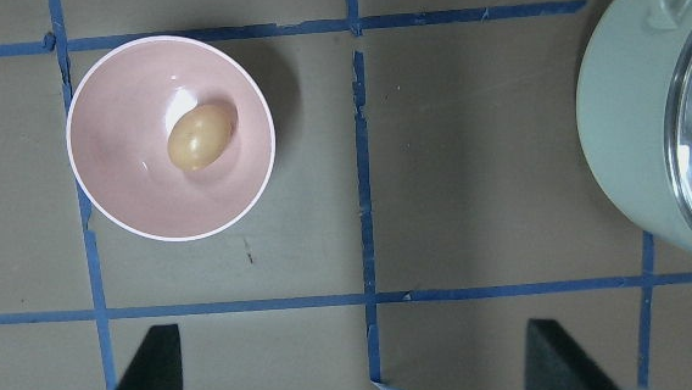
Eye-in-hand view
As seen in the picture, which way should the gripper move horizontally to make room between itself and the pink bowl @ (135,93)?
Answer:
right
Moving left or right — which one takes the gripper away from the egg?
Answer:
right
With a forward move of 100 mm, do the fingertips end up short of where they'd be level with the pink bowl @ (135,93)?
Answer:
yes
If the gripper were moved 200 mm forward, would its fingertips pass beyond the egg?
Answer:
no
